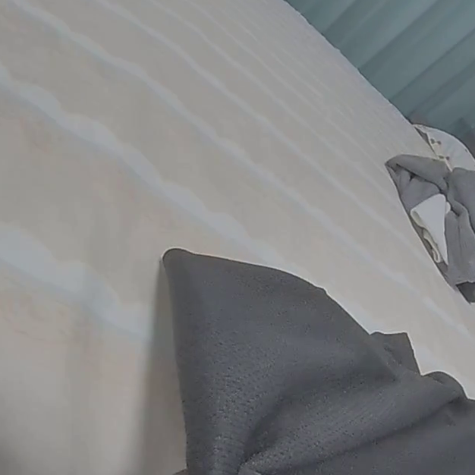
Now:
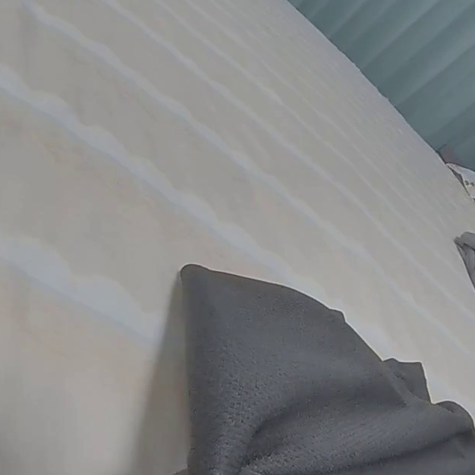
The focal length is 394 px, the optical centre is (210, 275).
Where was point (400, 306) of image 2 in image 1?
[200, 142]
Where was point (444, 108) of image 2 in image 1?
[410, 71]
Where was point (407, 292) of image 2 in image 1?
[234, 142]
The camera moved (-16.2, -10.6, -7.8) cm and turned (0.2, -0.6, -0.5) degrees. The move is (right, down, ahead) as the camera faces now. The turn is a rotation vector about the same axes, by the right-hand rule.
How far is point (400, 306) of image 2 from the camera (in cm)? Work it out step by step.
Match in image 1: (200, 142)
Lens distortion: too large to triangulate
Estimated depth ≈ 31.1 cm
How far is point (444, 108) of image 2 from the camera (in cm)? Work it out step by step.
Match in image 1: (410, 71)
Lens distortion: too large to triangulate
Estimated depth ≈ 145.5 cm
